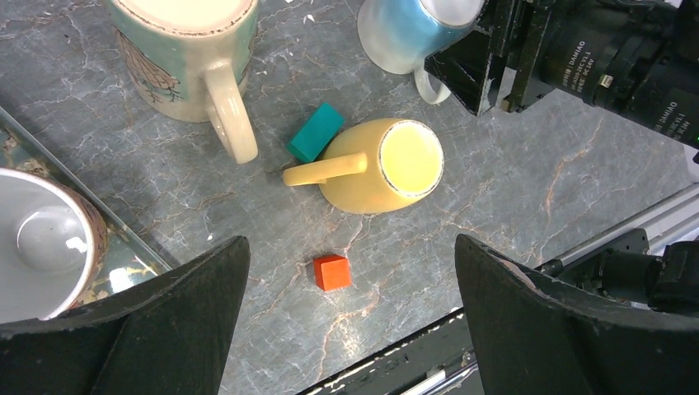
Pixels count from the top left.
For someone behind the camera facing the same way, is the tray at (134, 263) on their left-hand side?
yes
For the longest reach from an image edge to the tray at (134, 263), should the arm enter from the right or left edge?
right
